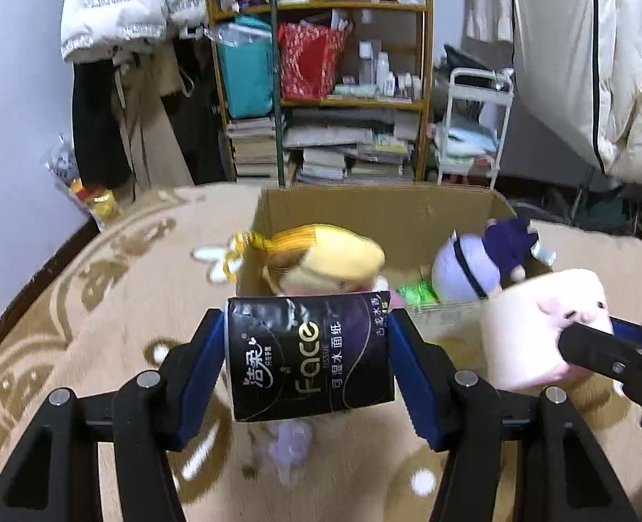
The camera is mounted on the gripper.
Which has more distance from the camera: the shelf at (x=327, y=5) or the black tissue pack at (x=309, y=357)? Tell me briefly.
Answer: The shelf is further.
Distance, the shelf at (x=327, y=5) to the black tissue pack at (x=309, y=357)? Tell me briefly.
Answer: Straight line: 100.7cm.
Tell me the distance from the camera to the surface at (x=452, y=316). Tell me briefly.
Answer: Its depth is about 20.6cm.
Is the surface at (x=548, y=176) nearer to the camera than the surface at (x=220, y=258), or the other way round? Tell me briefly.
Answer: The surface at (x=220, y=258), I think.
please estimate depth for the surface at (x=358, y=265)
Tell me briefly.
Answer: The surface at (x=358, y=265) sits about 22.9cm away.
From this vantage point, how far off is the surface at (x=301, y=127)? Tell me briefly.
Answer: Looks like 106.4cm.
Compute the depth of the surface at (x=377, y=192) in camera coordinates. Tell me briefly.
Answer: Around 30.5cm.
